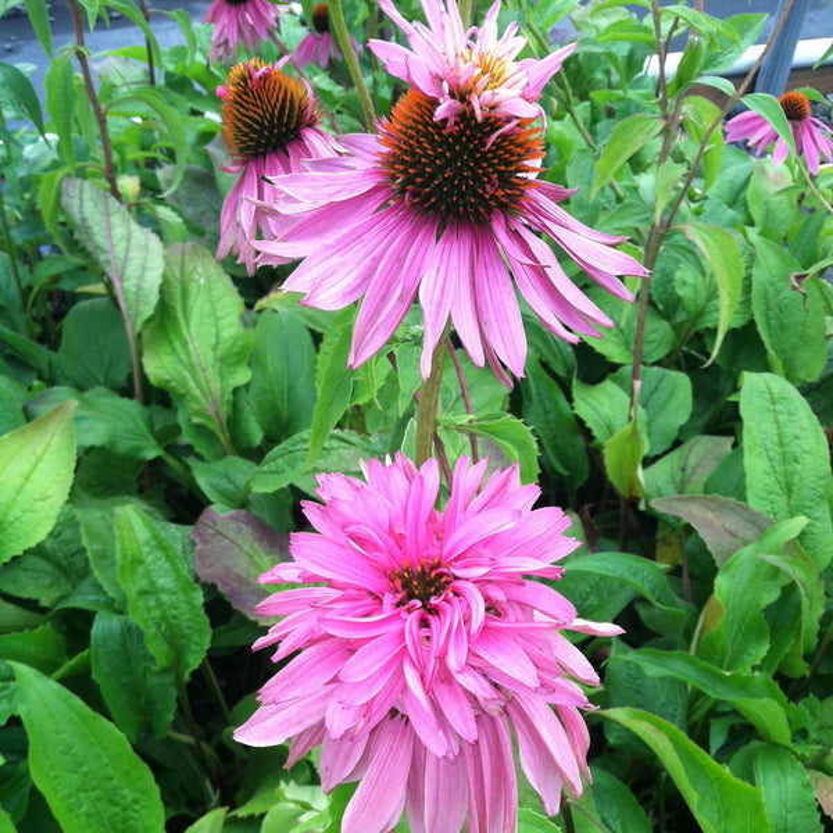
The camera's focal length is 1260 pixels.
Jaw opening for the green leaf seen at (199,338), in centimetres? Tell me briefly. The green leaf seen at (199,338) is roughly 4.2 cm across.
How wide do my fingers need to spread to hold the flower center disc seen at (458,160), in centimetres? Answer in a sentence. The estimated width of the flower center disc seen at (458,160) is 3.8 cm.
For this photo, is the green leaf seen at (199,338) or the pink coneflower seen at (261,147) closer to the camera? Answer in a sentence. Looking at the green leaf seen at (199,338) and the pink coneflower seen at (261,147), the camera sits closer to the pink coneflower.
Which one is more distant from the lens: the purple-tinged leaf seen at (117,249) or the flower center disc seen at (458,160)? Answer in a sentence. Of the purple-tinged leaf seen at (117,249) and the flower center disc seen at (458,160), the one farther from the camera is the purple-tinged leaf.
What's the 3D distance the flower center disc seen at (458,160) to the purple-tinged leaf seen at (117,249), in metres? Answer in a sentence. The straight-line distance between the flower center disc seen at (458,160) and the purple-tinged leaf seen at (117,249) is 0.243 m.
